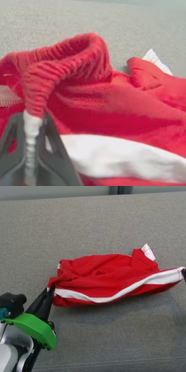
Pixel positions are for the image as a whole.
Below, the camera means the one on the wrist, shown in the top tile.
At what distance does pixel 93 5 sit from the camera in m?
0.501

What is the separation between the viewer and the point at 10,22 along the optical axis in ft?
1.146

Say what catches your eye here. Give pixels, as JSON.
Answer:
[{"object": "fabric", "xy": [104, 135]}]

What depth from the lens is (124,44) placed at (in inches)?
16.29

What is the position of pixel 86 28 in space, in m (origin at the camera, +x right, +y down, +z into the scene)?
(-0.011, -0.097, 0.411)

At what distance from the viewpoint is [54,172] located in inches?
3.02

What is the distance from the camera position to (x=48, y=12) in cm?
41.1

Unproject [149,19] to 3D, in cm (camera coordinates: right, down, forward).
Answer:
(10.0, -13.4, 53.4)

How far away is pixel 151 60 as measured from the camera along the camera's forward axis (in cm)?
36.9

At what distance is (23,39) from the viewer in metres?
0.330

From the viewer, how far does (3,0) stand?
1.298ft
